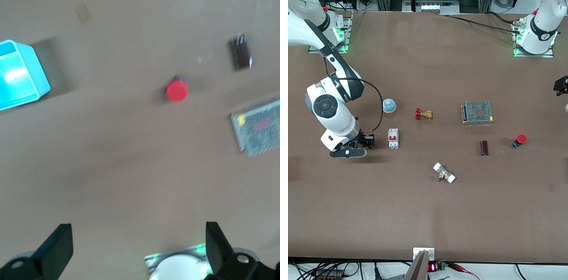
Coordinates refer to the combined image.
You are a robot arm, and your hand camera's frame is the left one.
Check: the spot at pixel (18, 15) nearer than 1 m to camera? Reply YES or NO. YES.
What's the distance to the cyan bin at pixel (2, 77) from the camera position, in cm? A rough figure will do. ~50 cm.
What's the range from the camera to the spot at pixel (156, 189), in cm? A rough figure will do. ~58 cm.
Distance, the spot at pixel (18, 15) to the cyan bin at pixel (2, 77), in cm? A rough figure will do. ~13 cm.
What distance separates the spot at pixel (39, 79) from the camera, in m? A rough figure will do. ~0.46 m.
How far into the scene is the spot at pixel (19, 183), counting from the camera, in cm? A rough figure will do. ~60 cm.
